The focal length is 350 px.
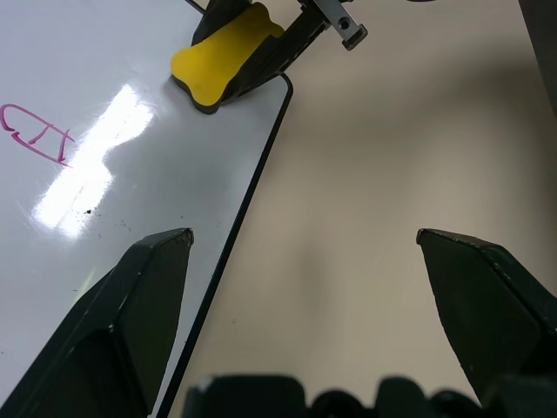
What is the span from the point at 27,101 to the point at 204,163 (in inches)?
3.27

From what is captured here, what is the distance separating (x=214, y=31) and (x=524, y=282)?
186mm

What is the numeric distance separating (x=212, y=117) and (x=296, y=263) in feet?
0.321

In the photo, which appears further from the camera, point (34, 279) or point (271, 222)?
point (271, 222)

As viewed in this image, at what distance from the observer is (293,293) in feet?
0.593

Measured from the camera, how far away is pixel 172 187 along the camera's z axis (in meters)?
0.173

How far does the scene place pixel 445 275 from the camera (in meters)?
0.089

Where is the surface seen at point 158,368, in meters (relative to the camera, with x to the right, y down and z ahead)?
(-0.026, 0.034, 0.074)

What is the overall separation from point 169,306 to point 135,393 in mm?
21

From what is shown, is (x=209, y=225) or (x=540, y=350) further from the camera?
(x=209, y=225)

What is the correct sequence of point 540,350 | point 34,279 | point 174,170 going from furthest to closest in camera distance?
point 174,170, point 34,279, point 540,350

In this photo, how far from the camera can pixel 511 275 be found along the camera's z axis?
0.222ft

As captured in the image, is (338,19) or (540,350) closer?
(540,350)

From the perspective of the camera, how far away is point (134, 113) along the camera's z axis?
0.174 m

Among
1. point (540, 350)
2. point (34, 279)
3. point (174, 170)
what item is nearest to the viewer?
point (540, 350)

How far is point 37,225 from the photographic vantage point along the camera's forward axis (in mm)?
132

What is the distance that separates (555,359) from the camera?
0.059m

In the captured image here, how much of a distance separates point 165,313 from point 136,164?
0.350ft

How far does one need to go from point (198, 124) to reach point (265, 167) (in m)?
0.054

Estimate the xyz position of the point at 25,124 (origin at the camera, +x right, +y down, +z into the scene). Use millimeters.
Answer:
(-106, -36, 142)

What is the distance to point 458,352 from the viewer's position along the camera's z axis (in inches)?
3.20

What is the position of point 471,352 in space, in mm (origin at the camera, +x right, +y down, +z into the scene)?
(43, 32, 76)

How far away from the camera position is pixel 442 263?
0.295 feet
